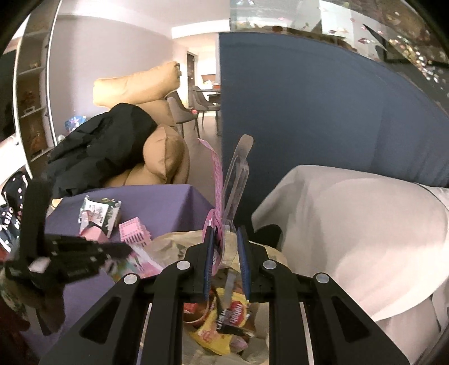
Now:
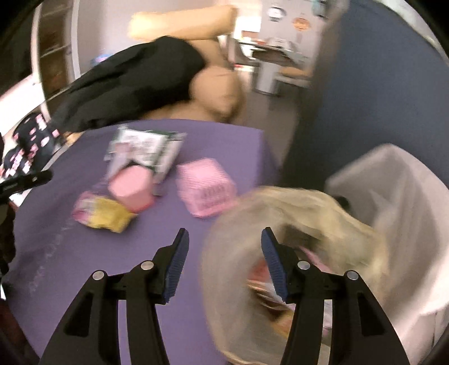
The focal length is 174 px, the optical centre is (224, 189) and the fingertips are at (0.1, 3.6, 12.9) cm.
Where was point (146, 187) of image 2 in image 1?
[100, 241]
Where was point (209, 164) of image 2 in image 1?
[134, 222]
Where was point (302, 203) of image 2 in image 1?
[195, 241]
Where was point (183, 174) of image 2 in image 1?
[120, 230]
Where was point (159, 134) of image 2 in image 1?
[106, 204]
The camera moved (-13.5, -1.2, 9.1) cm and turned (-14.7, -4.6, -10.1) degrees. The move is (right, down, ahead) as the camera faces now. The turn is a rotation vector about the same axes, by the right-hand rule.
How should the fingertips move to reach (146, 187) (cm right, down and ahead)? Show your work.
Same point in image 1: (100, 241)
Lens distortion: too large to triangulate
Estimated depth ~ 21.0 cm
Right of the camera ~ -10.2 cm
Down from the camera ~ -0.2 cm
From the fingertips = (right, down, depth) - fingertips = (-10.2, -0.2, 21.0) - (0.1, 3.6, 12.9) = (-10.3, -3.8, 8.1) cm
Is that point where the fingertips would close? no
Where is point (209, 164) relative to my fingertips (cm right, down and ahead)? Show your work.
Same point in image 1: (134, 222)
Lens distortion: too large to triangulate
Estimated depth ~ 23.4 cm
Right of the camera = (x - centre x) * depth / focal length = (209 - 224) * 23.4 / 174 = -2.0 cm
Down from the camera = (y - centre y) * depth / focal length = (164 - 189) * 23.4 / 174 = -3.4 cm
From the fingertips = (right, down, depth) - fingertips = (-2.0, -3.4, 23.4) - (0.1, 3.6, 12.9) = (-2.1, -7.0, 10.5) cm
Is that point where the fingertips would close? no
